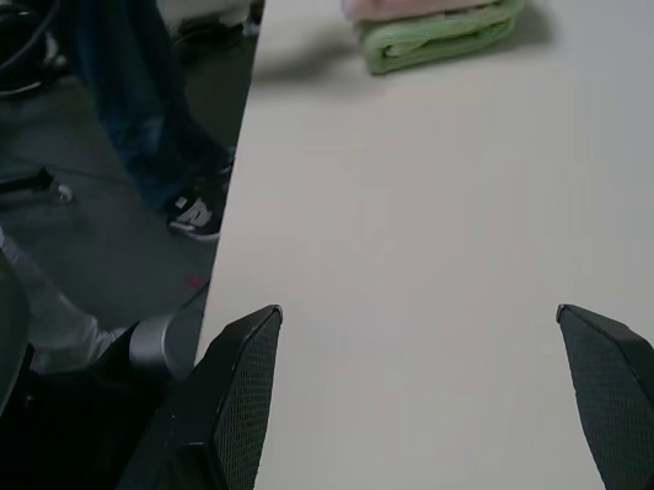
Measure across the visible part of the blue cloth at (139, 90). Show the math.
True size ≈ 22.0 cm
Endpoints: (98, 113), (180, 69)
Apparent size = √((180 - 98)² + (113 - 69)²) = 93 px
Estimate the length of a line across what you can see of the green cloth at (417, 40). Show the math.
True size ≈ 14.2 cm
Endpoints: (362, 49), (513, 25)
Apparent size = √((513 - 362)² + (49 - 25)²) = 153 px
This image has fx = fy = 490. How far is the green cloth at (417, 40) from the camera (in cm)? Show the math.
Distance from the camera = focal length · true size / apparent size = 490 · 14.2 / 153 = 45.5 cm
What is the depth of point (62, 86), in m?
2.116
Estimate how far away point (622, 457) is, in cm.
9.0
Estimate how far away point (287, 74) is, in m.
0.493
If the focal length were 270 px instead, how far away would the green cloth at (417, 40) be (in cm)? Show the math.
Distance from the camera = focal length · true size / apparent size = 270 · 14.2 / 153 = 25.1 cm
